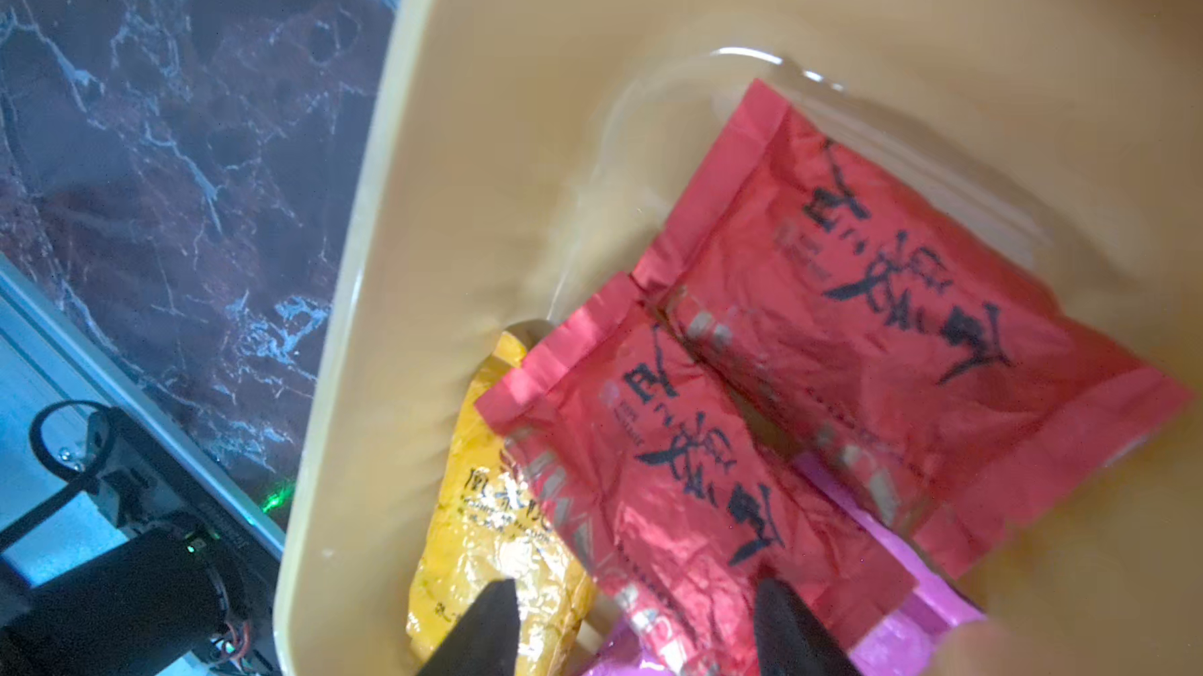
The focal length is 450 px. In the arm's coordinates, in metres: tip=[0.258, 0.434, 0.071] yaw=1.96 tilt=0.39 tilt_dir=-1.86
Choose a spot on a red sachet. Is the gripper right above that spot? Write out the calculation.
Red sachet: at (683, 512)
Going straight down, the gripper lands at: (647, 576)
Error right in the picture ≈ 0.006 m
Error up in the picture ≈ 0.015 m
Picture right, in the arm's axes = (cos(yaw), sin(yaw)) = (cos(1.96), sin(1.96)) = (-0.379, 0.925)
Picture up, in the arm's axes = (-sin(yaw), cos(yaw)) = (-0.925, -0.379)
Move = error right * picture right + error up * picture up = 0.006 * (-0.379, 0.925) + 0.015 * (-0.925, -0.379) = (-0.016, 0.000) m
Target = tip + move = (0.258, 0.434) + (-0.016, 0.000) = (0.242, 0.434) m
Length of the move = sqrt((-0.016)^2 + 0.000^2) = 0.016 m
Lined up (within 0.02 m)? 0.016 < 0.02, so yes
